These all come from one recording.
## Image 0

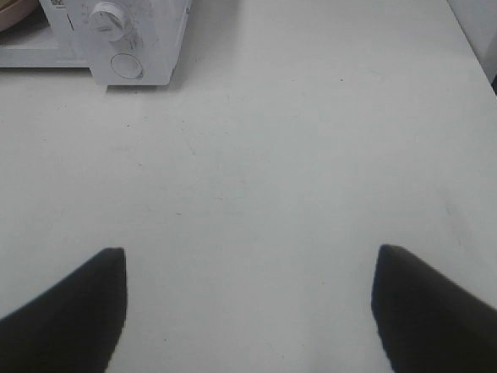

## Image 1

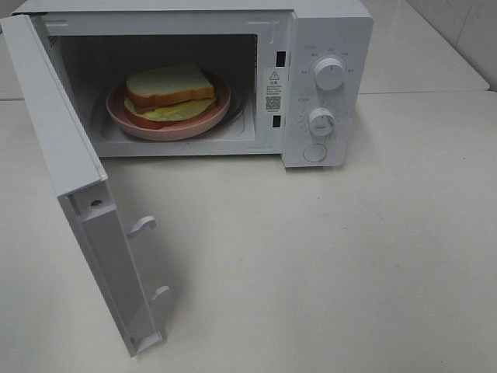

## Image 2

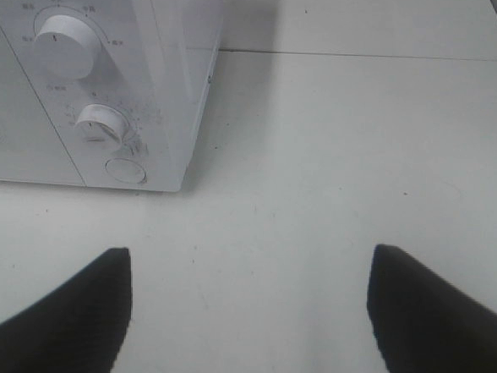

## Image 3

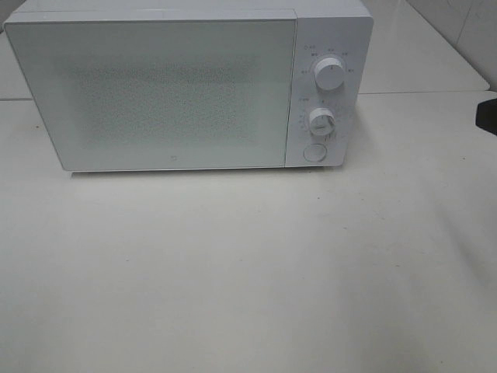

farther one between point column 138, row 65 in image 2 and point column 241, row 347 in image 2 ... point column 241, row 347 in image 2
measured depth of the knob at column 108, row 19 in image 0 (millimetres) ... 431
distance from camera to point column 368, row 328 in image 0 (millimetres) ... 354
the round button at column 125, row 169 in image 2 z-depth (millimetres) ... 385
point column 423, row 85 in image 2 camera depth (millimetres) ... 522
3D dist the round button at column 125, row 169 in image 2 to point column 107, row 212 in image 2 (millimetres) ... 57
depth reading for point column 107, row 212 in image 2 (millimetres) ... 416
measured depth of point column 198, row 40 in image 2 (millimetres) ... 425
